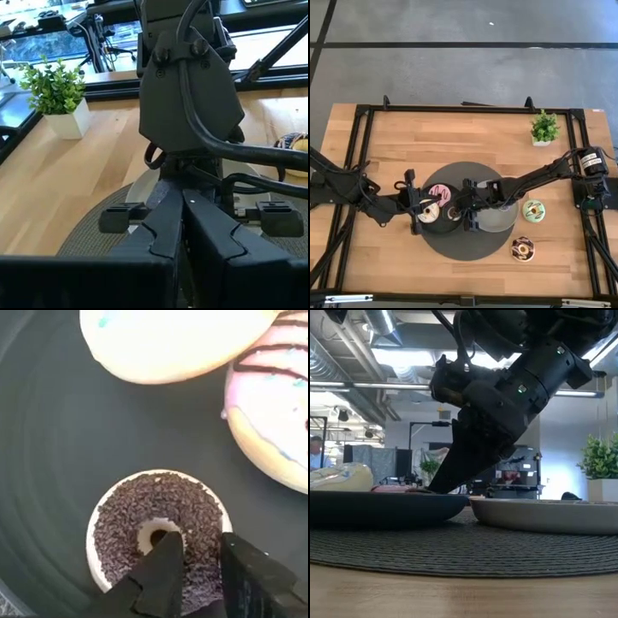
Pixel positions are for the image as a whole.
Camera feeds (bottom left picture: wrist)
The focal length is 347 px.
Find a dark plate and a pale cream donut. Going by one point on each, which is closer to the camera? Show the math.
Dark plate: at (21, 469), depth ≈ 13.9 cm
Pale cream donut: at (169, 336), depth ≈ 11.3 cm
Compare the depths: 11.3 < 13.9
Answer: pale cream donut
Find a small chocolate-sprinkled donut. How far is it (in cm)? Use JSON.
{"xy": [149, 516], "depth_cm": 11.0}
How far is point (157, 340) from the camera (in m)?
0.114
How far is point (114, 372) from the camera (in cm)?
13.0
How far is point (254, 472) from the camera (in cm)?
14.1
